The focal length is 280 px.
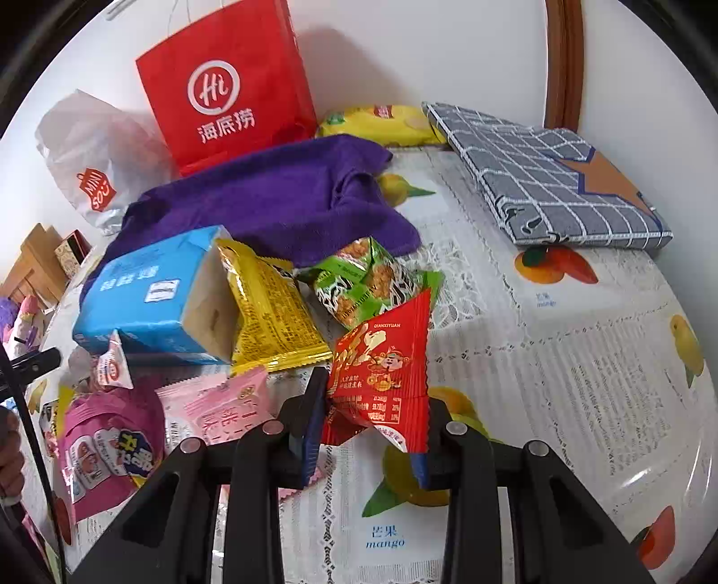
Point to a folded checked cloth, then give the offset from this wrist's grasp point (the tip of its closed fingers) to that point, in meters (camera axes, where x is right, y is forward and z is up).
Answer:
(552, 175), offset (0.214, 0.108, 0.185)

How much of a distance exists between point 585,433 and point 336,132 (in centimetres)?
40.8

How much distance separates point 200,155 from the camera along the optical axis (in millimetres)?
319

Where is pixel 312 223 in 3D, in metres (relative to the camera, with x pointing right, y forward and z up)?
(-0.038, 0.189, 0.059)

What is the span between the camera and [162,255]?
0.495 ft

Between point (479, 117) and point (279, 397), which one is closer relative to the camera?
point (279, 397)

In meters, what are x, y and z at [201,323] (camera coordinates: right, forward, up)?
(-0.093, 0.137, -0.010)

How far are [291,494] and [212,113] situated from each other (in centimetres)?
42.9

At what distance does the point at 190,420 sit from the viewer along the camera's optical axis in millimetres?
117

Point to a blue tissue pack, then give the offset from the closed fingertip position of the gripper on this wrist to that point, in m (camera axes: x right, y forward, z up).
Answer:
(153, 297), offset (-0.128, 0.001, 0.042)

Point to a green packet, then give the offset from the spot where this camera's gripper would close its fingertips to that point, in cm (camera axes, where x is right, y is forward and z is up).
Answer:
(364, 283), offset (-0.2, 1.4, 4.8)

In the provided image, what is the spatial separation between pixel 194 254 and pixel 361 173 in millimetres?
149

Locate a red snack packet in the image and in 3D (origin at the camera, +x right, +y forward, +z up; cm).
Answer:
(382, 369), at (0.5, 8.6, -2.0)

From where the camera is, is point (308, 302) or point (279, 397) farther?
point (308, 302)

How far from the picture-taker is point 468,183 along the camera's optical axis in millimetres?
265

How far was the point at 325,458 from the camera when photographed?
0.122m

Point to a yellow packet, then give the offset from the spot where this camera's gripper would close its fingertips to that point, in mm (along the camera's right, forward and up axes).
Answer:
(269, 310), offset (-51, 10, 34)

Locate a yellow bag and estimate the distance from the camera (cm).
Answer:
(382, 121), 32.8 cm

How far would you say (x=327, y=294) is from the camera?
0.152 metres

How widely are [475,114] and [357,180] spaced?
32.9 centimetres

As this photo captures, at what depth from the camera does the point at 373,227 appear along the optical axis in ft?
0.662

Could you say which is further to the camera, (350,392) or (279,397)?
(279,397)

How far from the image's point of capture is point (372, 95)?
0.370m
